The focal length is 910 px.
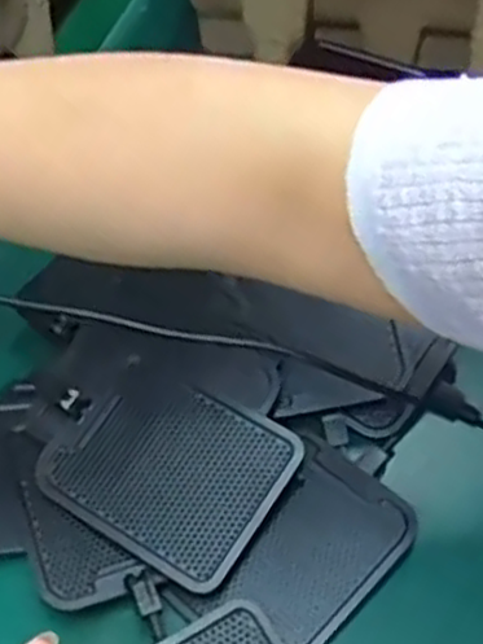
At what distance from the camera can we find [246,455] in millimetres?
390

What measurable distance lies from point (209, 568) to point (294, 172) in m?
0.17

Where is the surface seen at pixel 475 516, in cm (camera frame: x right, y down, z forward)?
(11.2, 9.3, 43.0)

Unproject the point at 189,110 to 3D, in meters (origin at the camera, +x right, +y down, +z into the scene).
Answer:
(-0.017, -0.068, 0.299)

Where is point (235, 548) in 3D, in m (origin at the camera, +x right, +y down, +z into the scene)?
(-0.003, 0.095, 0.374)

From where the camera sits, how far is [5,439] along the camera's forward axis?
1.342ft

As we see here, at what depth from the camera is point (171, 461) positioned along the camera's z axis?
1.291ft

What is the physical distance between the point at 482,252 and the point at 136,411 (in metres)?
0.19

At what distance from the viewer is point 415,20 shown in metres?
0.55

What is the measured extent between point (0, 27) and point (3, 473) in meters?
0.33

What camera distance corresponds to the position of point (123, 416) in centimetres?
40.6

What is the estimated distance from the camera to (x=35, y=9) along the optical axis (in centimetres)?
59.6

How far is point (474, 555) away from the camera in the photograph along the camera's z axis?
1.413 ft

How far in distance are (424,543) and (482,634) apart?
51 mm

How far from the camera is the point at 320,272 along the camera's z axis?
0.32 m

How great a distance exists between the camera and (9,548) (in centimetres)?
37.8

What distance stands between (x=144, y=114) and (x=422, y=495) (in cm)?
23.4
